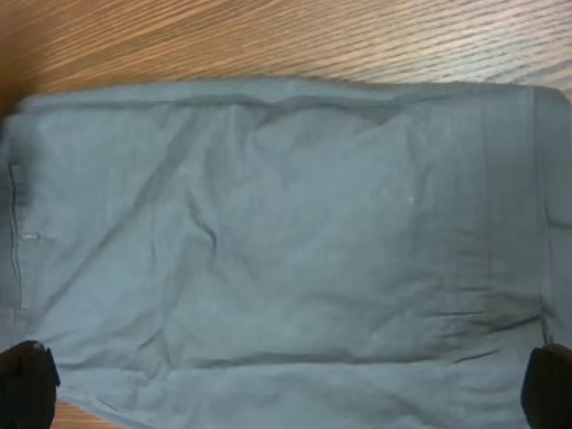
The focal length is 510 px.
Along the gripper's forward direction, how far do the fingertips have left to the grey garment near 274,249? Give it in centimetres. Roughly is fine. 23
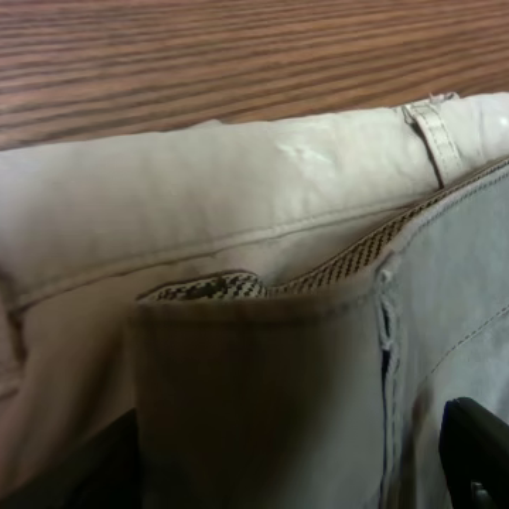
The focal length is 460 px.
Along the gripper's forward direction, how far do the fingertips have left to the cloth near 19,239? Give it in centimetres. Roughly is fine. 2
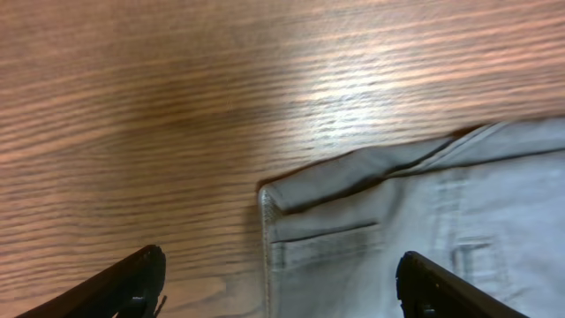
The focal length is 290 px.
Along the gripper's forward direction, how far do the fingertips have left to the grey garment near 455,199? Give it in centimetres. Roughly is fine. 6
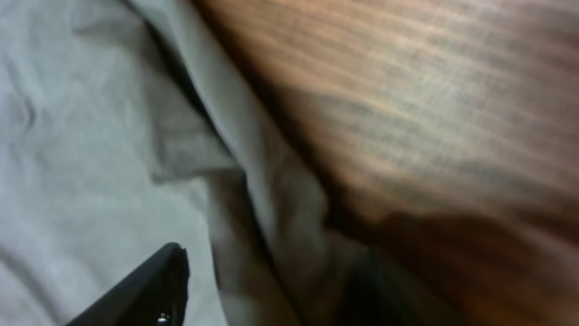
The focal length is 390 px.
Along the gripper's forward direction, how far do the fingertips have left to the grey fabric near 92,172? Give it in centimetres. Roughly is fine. 9
